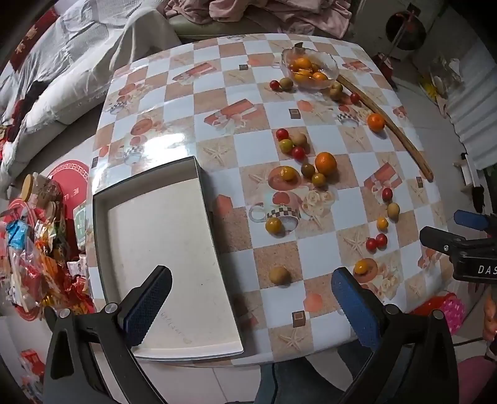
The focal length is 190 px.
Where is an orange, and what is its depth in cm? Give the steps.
Pixel: (325, 162)
Opposite edges: (320, 152), (331, 174)
Apparent size = sqrt((331 - 320)^2 + (174 - 152)^2) = 25 px
Physical size ≈ 3.7 cm
Depth = focal length * physical size / apparent size = 190 * 3.7 / 25 = 28.1 cm
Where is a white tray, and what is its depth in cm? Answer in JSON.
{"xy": [151, 220], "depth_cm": 28.2}
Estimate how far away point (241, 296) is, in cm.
26.5
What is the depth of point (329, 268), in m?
0.270
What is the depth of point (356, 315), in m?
0.072
